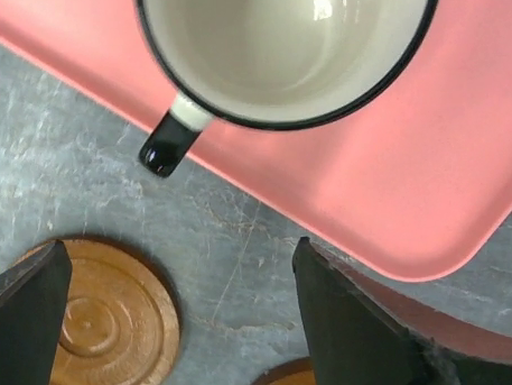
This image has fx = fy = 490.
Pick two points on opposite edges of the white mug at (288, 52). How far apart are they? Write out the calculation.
Actual size ≈ 7.7 cm
Edges: (152, 52), (413, 52)
Size in pixels = 413 - 152 = 261 px
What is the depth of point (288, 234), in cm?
26.2
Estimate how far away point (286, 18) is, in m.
0.232
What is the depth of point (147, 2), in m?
0.145
